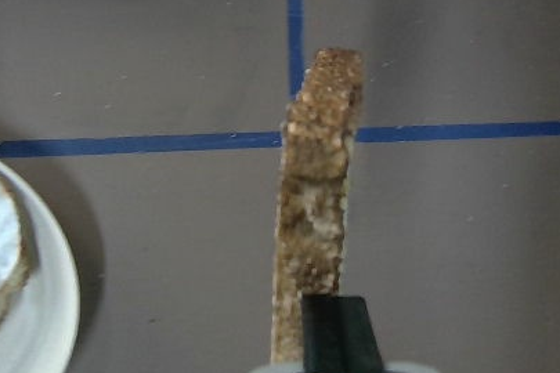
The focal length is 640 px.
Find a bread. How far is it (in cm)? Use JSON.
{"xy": [320, 125], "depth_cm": 17.5}
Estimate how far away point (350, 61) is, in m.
0.21
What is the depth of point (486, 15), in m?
0.42
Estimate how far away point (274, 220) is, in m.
0.40
